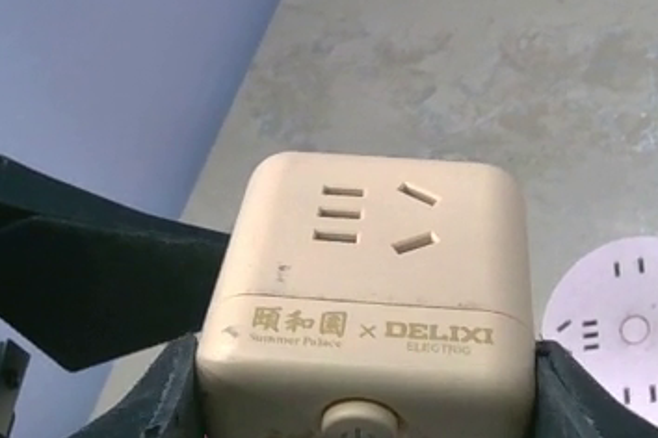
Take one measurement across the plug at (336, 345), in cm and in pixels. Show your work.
Actual size ≈ 5.1 cm
Edge pixels: (202, 337), (532, 358)
Size in pixels = √((532 - 202)² + (358 - 337)²) = 331 px
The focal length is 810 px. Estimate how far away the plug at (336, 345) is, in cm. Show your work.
Distance = focal length × actual size / size in pixels = 810 × 5.1 / 331 = 12.5 cm
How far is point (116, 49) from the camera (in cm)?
65.2
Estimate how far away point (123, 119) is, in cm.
66.9
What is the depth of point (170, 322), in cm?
19.8
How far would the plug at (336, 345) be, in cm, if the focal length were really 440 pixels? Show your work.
Distance = focal length × actual size / size in pixels = 440 × 5.1 / 331 = 6.8 cm
